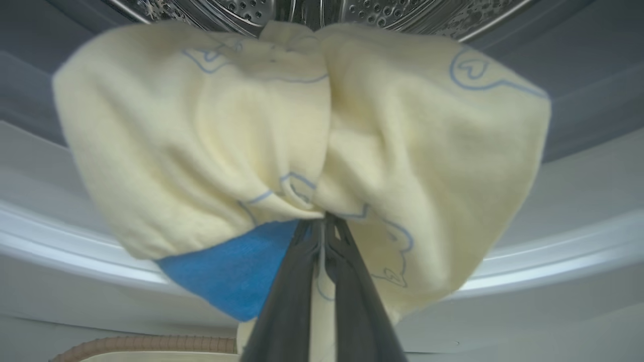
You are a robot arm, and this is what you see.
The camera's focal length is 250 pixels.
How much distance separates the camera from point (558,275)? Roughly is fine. About 127 millimeters
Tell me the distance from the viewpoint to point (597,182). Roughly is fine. About 95 millimeters
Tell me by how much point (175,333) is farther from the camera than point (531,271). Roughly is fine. About 77 millimeters
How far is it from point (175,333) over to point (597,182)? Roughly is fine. About 299 millimeters
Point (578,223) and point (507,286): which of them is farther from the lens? Point (507,286)
